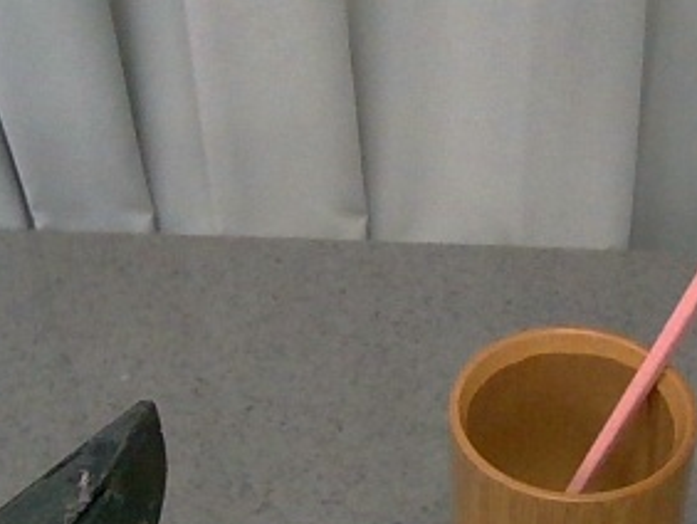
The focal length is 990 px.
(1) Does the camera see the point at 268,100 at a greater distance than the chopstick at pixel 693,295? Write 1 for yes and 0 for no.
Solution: 1
